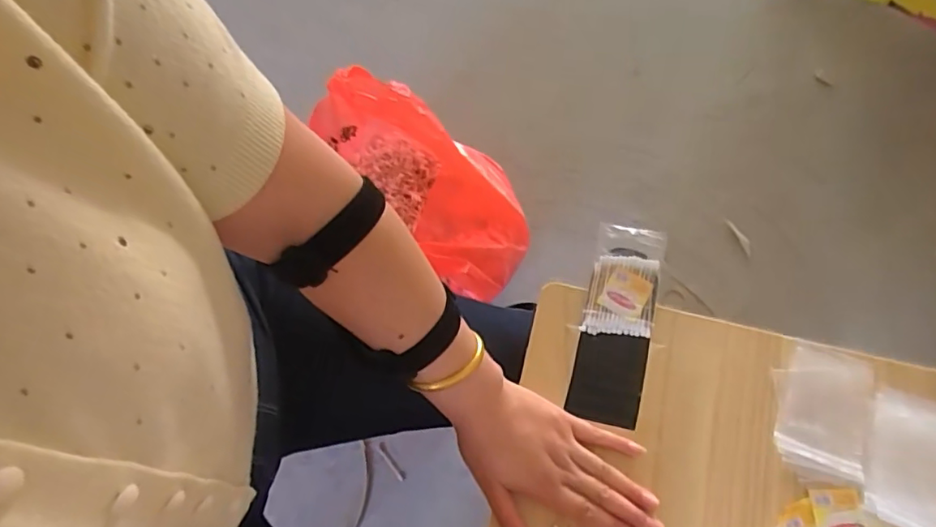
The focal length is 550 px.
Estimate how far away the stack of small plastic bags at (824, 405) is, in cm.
46.9
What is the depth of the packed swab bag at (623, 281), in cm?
52.3
